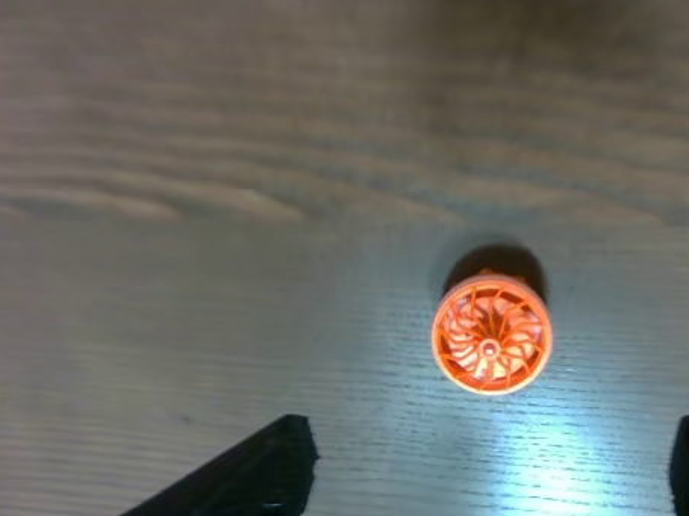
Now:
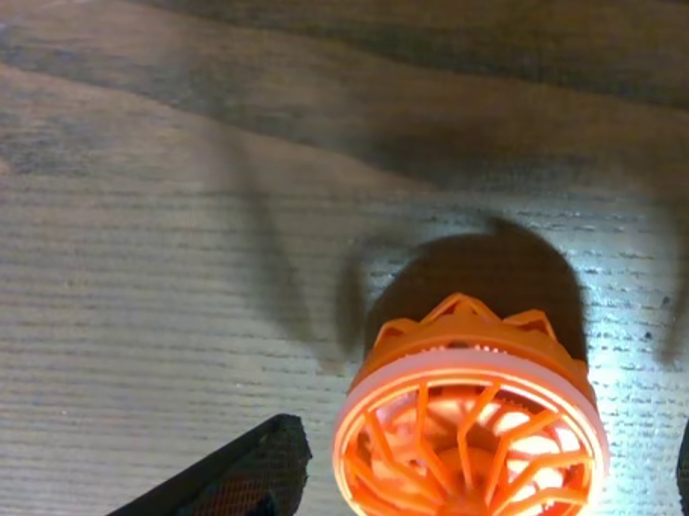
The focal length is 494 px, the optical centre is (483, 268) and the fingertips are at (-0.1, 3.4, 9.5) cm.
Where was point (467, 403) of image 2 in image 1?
[492, 299]
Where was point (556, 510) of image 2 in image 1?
[531, 356]
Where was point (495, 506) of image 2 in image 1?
[503, 337]
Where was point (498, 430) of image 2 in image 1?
[504, 311]
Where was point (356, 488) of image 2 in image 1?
[440, 348]
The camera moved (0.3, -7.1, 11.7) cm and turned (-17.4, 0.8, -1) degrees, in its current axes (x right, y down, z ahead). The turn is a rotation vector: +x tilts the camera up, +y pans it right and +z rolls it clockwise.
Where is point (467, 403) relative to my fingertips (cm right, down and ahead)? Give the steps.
Same point in image 1: (492, 299)
Lens distortion: small
Corrected for the turn = (492, 299) rotated by (17.4, -0.8, 1) degrees = (486, 147)
Parallax in y = 147 - 403 = -256 px
Pixels from centre = 147 - 268 = -121 px
Depth = (focal length · move down - pixels from centre · move ahead) / parallax = (494 · (-7.1) - (-121) · 11.7) / (-256) = (-3507.4 - (-1415.7)) / (-256) = -2091.7 / (-256) = 8.2 cm
Right of the camera = (x - centre x) · depth / focal length = (467 - 483) · 8.2 / 494 = -0.3 cm
Down from the camera = (y - centre y) · depth / focal length = (403 - 268) · 8.2 / 494 = 2.2 cm
From the fingertips = (right, down, depth) - fingertips = (-0.3, 2.2, 8.2) - (-0.1, 3.4, 9.5) = (-0.2, -1.2, -1.3) cm
Would closing now pinch that exact spot? maybe
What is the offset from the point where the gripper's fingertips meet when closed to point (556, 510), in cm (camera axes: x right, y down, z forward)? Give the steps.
Same point in image 1: (531, 356)
Lens distortion: small
Corrected for the turn = (531, 356) rotated by (17.4, -0.8, 1) degrees = (523, 205)
Parallax in y = 205 - 510 = -305 px
Pixels from centre = 205 - 268 = -63 px
Depth = (focal length · move down - pixels from centre · move ahead) / parallax = (494 · (-7.1) - (-63) · 11.7) / (-305) = (-3507.4 - (-737.1)) / (-305) = -2770.3 / (-305) = 9.1 cm
Right of the camera = (x - centre x) · depth / focal length = (556 - 483) · 9.1 / 494 = 1.3 cm
Down from the camera = (y - centre y) · depth / focal length = (510 - 268) · 9.1 / 494 = 4.5 cm
From the fingertips = (right, down, depth) - fingertips = (1.3, 4.5, 9.1) - (-0.1, 3.4, 9.5) = (1.4, 1.1, -0.4) cm
Would closing now pinch that exact spot? yes
